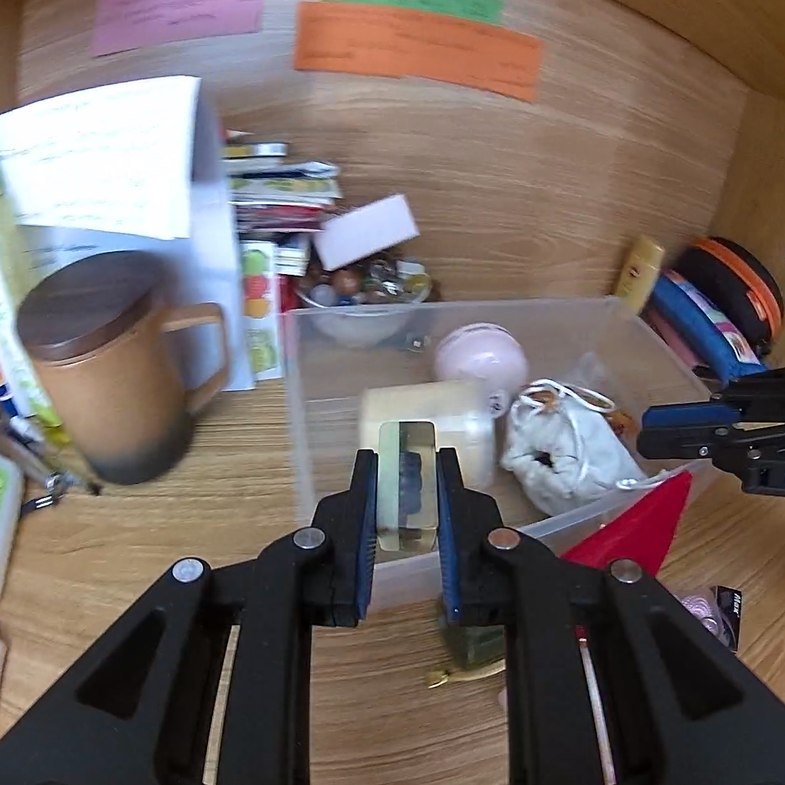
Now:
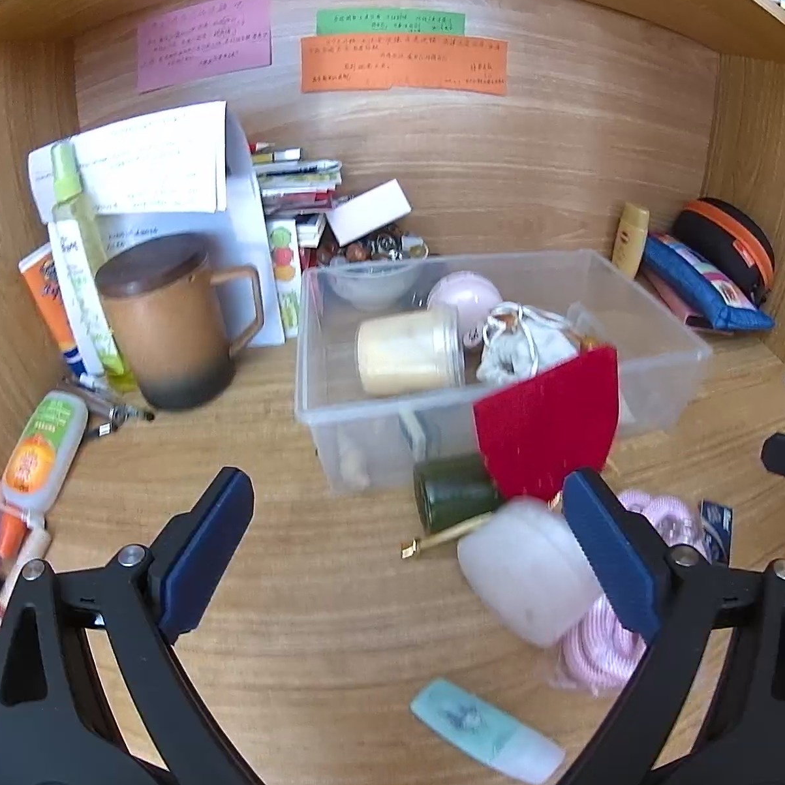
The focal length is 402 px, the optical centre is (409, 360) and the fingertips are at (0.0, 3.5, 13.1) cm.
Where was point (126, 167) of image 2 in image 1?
[56, 163]
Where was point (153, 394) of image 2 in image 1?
[97, 465]
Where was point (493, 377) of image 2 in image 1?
[523, 468]
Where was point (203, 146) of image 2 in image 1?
[162, 140]
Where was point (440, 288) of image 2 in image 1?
[455, 342]
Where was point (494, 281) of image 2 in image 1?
[516, 335]
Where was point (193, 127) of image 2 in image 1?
[150, 110]
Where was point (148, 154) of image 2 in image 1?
[84, 148]
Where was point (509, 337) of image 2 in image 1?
[547, 421]
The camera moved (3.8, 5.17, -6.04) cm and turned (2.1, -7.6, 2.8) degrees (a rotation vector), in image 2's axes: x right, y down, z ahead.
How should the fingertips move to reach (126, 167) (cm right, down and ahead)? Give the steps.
In image 1: (56, 163)
Lens distortion: too large to triangulate
Depth ≈ 20.1 cm
Right of the camera ≈ -19.4 cm
Down from the camera ≈ -13.3 cm
Offset = (right, down, depth) - fingertips = (-19.4, -13.3, 20.1) - (0.0, 3.5, 13.1) = (-19.4, -16.8, 7.0) cm
Would the fingertips close on that exact spot? no
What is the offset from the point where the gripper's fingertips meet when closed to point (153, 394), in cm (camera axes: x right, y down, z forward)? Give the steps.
In image 1: (97, 465)
Lens distortion: too large to triangulate
Depth ≈ 26.0 cm
Right of the camera ≈ -19.5 cm
Down from the camera ≈ 2.6 cm
Offset = (right, down, depth) - fingertips = (-19.5, 2.6, 26.0) - (0.0, 3.5, 13.1) = (-19.5, -0.9, 12.9) cm
Would the fingertips close on that exact spot? no
